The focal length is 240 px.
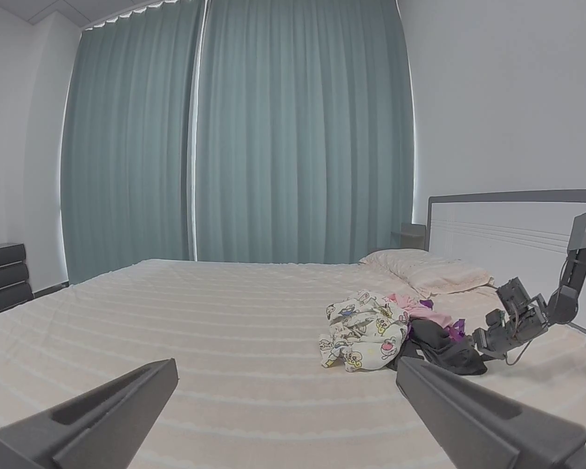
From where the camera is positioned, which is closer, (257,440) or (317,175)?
(257,440)

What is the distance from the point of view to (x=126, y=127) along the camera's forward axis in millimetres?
1810

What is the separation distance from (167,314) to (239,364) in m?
0.388

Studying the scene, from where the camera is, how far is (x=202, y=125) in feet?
5.956

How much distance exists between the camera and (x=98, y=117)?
1792 millimetres

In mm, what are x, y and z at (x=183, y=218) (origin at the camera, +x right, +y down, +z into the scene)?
(-904, -134, 1886)

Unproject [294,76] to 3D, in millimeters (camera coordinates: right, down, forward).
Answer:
(20, -1289, 1774)

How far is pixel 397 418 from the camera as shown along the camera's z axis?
33.7cm

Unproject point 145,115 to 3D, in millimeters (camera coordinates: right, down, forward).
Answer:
(-1292, -1064, 1801)

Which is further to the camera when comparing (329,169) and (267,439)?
(329,169)

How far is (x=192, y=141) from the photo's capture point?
1815mm

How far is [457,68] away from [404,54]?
2.684 feet

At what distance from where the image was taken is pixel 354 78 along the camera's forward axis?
176.7 centimetres

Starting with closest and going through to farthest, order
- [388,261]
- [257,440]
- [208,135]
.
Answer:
1. [257,440]
2. [388,261]
3. [208,135]

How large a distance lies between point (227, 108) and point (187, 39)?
861mm

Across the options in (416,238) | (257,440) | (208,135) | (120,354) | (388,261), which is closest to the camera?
(257,440)

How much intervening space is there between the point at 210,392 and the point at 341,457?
0.271 metres

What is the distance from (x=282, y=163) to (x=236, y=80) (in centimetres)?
81.5

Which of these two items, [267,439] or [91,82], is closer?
[267,439]

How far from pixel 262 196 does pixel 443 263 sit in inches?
52.50

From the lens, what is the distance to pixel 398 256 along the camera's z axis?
133.0 cm

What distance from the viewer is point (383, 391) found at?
411mm

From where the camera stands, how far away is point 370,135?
71.83 inches
